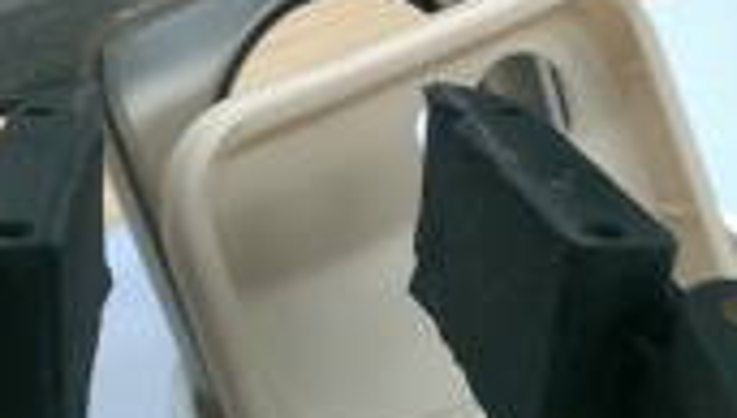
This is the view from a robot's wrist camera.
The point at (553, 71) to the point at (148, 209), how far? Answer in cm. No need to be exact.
7 centimeters.

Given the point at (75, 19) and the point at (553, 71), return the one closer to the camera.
The point at (553, 71).

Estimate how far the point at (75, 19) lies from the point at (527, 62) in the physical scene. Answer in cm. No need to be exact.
150 centimeters.

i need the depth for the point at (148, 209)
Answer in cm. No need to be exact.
12 centimeters.

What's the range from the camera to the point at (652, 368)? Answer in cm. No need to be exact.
8 centimeters.

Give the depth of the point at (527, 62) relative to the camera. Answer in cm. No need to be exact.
15 centimeters.

